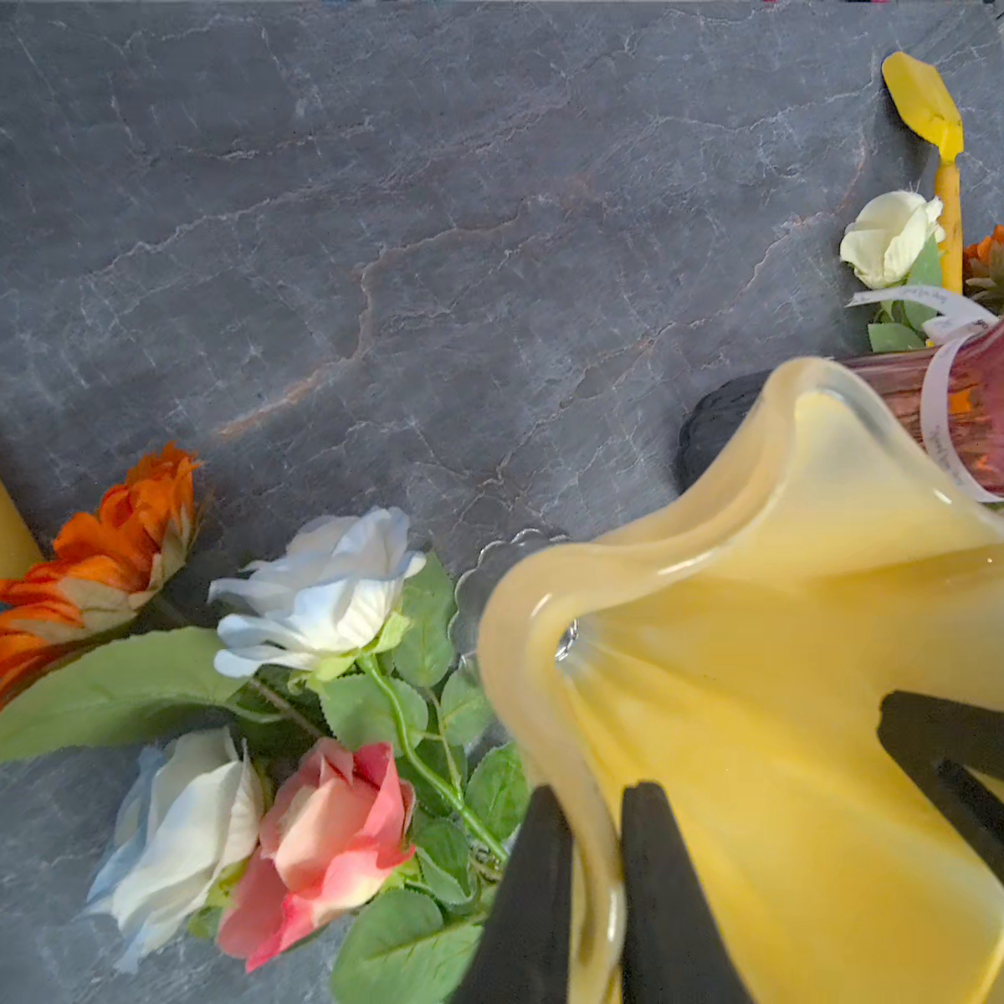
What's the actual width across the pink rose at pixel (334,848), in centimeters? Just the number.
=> 5.3
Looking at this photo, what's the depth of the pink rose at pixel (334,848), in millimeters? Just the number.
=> 220
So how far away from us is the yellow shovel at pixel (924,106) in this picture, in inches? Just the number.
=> 17.2
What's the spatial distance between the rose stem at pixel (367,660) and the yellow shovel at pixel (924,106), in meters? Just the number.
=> 0.537
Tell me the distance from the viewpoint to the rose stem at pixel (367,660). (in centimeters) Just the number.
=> 25.1
